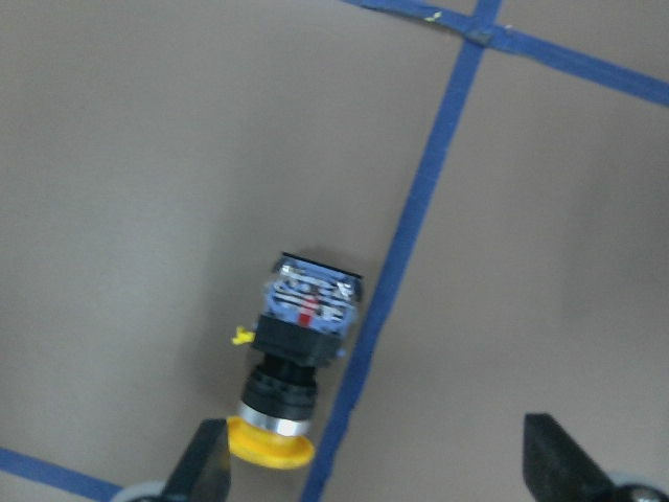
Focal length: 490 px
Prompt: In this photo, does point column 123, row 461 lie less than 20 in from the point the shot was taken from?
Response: Yes

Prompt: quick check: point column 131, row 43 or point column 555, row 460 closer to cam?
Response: That's point column 555, row 460.

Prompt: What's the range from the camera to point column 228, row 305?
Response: It's 8.2 in away.

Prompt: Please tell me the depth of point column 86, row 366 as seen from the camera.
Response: About 8.3 in from the camera.

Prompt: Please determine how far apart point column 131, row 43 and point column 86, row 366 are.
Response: Best guess: 5.5 in.

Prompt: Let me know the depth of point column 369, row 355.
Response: The depth is 8.2 in.

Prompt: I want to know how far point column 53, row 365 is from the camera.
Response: It's 8.3 in away.

